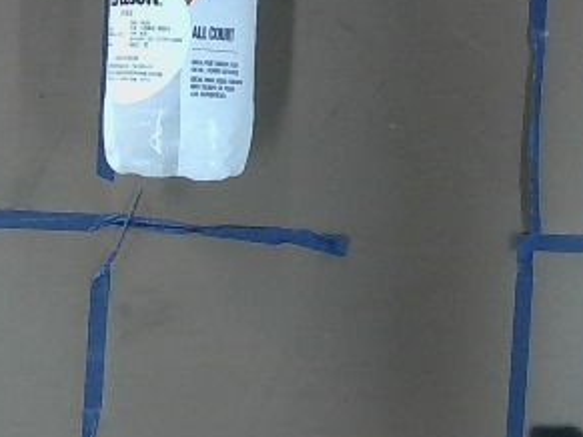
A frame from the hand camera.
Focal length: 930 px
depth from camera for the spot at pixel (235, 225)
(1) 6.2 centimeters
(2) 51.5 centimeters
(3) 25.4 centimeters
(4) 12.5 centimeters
(2) 51.5 centimeters
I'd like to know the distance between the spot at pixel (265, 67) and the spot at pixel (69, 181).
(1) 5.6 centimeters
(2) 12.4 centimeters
(2) 12.4 centimeters
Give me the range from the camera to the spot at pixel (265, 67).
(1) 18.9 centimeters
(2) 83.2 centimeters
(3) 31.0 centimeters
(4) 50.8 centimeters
(4) 50.8 centimeters
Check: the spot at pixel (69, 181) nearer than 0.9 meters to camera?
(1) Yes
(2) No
(1) Yes
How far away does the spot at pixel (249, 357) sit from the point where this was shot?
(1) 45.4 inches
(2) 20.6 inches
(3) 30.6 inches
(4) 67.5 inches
(2) 20.6 inches
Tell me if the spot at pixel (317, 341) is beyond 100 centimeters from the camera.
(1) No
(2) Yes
(1) No
